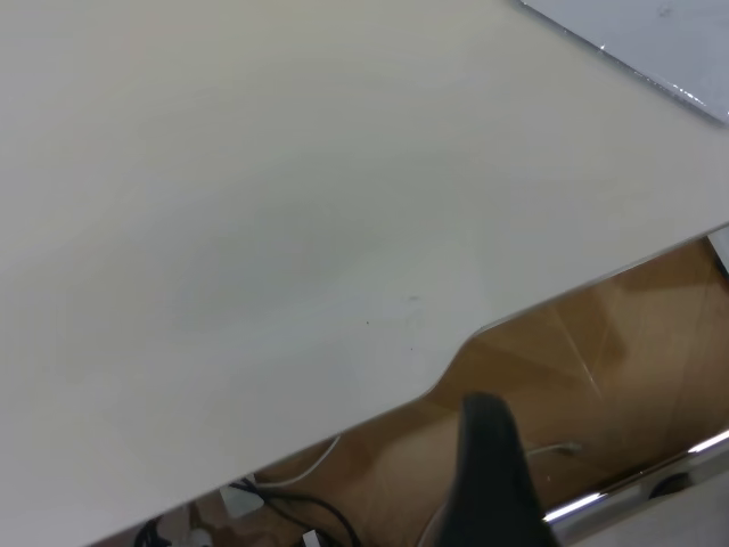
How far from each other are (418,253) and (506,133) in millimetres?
108

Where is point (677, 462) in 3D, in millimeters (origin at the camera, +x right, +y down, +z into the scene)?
(491, 291, 1135)

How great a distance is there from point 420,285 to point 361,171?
0.297 feet

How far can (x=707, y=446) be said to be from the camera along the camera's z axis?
114.5 cm

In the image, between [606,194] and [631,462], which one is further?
[631,462]

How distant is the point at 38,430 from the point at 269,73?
282 mm

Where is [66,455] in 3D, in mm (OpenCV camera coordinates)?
(-186, 106, 430)

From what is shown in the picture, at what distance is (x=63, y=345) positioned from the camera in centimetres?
44.7

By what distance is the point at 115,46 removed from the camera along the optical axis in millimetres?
503

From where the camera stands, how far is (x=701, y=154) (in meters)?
0.49

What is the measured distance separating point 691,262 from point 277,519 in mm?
864

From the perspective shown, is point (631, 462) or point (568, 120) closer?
point (568, 120)

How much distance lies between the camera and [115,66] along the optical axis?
49.9cm

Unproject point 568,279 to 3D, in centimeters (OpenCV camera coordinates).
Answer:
(13.0, -0.1, 46.1)

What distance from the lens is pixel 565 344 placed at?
1246mm

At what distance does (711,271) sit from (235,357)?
1090mm

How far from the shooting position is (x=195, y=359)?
0.45m

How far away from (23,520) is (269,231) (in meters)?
0.23

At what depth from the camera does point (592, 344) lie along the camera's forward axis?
124.6 cm

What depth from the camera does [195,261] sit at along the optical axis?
46.3cm

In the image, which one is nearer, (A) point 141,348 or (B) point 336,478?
(A) point 141,348
